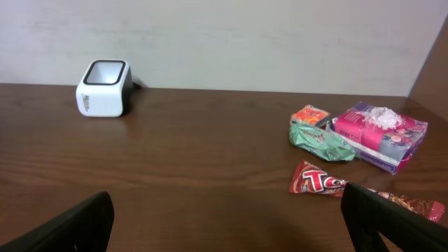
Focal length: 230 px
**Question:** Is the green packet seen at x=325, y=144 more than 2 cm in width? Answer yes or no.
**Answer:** Yes.

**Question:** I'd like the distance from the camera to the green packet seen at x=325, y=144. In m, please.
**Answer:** The green packet seen at x=325, y=144 sits about 0.377 m away.

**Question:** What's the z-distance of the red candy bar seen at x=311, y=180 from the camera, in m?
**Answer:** 0.308 m from the camera.

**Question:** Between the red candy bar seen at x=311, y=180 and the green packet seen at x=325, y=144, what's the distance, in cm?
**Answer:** Roughly 9.7 cm in a straight line.

